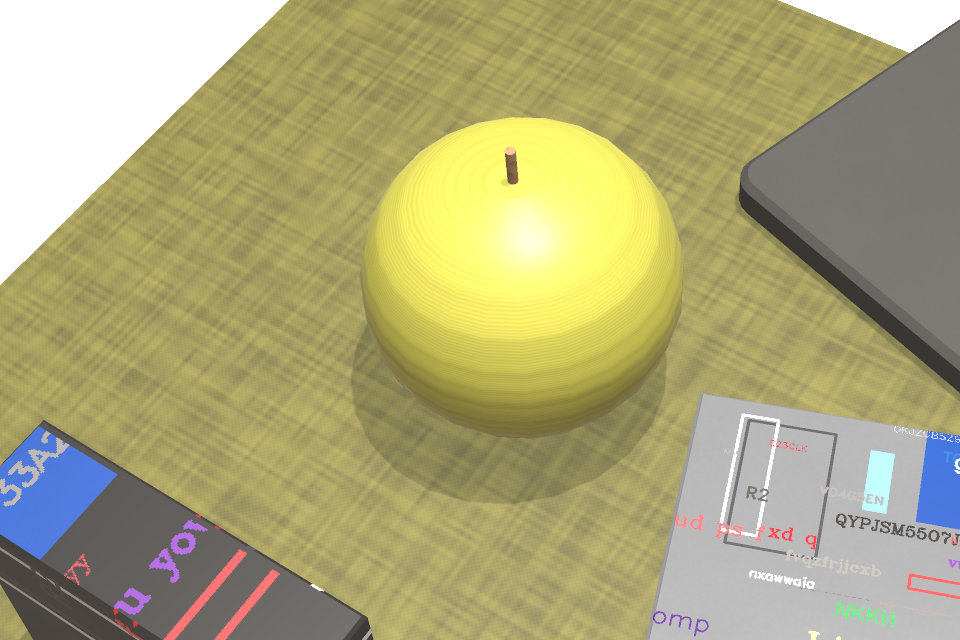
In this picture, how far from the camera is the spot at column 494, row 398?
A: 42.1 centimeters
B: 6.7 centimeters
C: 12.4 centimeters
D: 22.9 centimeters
A
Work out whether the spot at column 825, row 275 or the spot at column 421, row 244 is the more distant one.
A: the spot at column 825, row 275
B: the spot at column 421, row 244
A
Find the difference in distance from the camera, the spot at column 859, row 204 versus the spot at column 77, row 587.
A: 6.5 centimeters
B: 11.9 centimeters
B
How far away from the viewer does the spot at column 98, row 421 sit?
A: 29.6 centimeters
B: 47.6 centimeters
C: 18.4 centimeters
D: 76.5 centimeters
B
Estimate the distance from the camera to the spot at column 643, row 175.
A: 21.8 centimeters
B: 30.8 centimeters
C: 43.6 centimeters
C
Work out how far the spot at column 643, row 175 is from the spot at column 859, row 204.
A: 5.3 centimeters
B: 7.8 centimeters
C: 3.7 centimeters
B
